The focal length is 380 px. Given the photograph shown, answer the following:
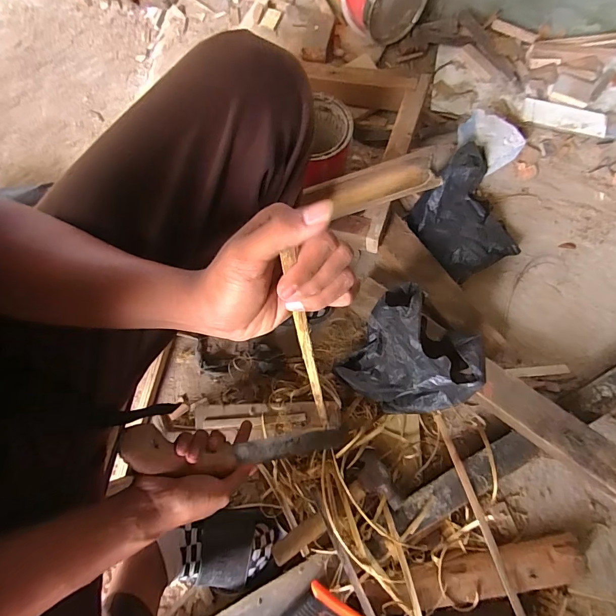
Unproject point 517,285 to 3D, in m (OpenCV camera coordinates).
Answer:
(0.423, -0.045, 0.764)

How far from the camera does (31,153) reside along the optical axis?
3.086 feet

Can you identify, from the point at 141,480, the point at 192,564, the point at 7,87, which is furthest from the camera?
the point at 7,87

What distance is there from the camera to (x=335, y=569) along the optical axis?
57.9 centimetres

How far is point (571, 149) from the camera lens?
2.721 feet

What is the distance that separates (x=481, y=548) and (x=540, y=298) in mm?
473

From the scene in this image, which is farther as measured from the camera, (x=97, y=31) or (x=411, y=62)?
(x=97, y=31)

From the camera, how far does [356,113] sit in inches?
33.59

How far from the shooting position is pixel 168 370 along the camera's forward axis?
0.738 metres

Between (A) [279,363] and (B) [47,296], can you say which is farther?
(A) [279,363]

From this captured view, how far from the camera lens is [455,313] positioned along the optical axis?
0.695m

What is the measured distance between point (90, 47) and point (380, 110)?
2.567ft

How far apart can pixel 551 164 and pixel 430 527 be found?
2.550 ft

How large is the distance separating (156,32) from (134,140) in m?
0.889

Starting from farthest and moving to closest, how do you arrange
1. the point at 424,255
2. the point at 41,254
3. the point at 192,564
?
the point at 424,255 > the point at 192,564 > the point at 41,254

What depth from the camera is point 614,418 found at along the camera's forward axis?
0.697 m

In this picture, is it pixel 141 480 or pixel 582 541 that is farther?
pixel 582 541

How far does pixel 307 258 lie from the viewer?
23.5 cm

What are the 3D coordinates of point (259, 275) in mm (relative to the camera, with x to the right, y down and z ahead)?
(-29, -19, 226)

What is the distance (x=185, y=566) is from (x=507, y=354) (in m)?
0.666

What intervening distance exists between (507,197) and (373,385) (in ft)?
1.738

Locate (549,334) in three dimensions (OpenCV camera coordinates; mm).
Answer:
(471, 52, 737)

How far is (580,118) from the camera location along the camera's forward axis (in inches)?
32.42
